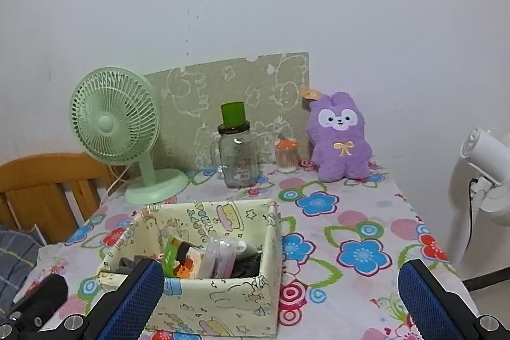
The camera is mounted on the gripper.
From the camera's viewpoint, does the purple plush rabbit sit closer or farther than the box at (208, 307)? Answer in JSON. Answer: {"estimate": "farther"}
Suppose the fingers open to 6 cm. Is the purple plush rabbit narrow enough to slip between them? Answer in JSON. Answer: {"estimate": false}
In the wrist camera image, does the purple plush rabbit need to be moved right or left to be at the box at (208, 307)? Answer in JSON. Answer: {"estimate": "left"}
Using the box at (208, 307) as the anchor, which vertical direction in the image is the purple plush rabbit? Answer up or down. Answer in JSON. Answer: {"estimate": "up"}
